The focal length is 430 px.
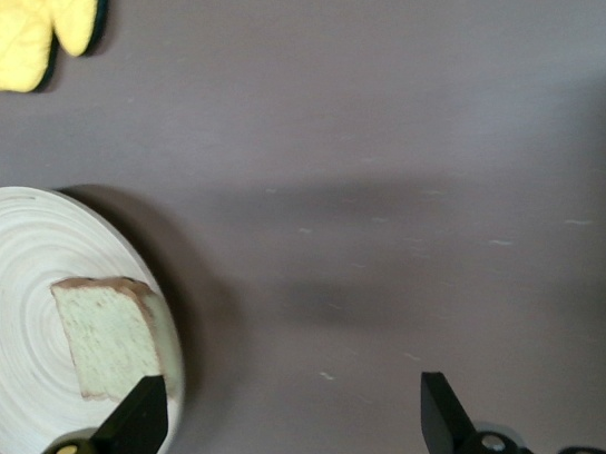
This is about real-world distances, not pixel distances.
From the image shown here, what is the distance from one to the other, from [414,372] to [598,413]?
4.94 inches

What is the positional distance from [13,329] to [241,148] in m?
0.33

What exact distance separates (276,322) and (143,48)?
25.8 centimetres

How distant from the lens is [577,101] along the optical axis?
259mm

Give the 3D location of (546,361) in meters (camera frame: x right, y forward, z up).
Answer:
(0.170, 0.292, -0.094)

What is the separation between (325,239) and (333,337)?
8.1 centimetres

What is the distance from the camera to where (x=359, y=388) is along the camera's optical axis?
0.35 meters

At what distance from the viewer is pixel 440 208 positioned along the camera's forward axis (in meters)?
0.30

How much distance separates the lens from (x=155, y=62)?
366mm

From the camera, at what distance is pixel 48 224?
40.0 cm

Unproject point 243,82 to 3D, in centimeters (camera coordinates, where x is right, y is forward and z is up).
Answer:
(-4.7, 34.0, 11.4)

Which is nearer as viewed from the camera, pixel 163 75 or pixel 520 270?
pixel 520 270

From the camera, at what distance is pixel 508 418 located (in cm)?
30.8

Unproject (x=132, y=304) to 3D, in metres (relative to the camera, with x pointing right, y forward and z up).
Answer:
(-0.134, 0.344, -0.061)

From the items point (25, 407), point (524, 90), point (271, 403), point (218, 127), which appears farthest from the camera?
point (25, 407)

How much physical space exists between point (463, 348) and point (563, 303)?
75mm

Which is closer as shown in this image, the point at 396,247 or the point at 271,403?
the point at 396,247

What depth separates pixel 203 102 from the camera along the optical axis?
1.167ft

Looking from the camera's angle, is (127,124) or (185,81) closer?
(185,81)

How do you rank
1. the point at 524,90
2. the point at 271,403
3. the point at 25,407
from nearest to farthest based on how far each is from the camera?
1. the point at 524,90
2. the point at 271,403
3. the point at 25,407

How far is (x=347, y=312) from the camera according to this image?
341mm

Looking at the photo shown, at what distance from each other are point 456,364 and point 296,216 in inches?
6.49

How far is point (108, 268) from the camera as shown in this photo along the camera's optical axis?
15.48 inches
